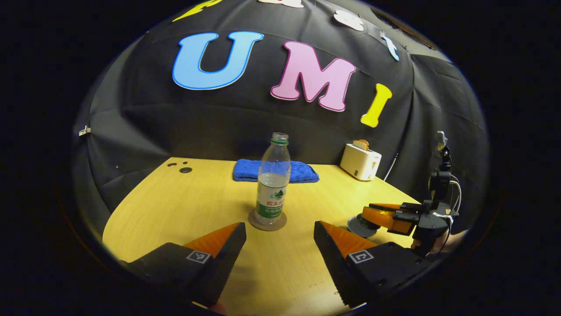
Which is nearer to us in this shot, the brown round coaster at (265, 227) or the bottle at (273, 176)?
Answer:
the bottle
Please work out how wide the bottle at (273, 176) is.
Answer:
roughly 6.3 centimeters
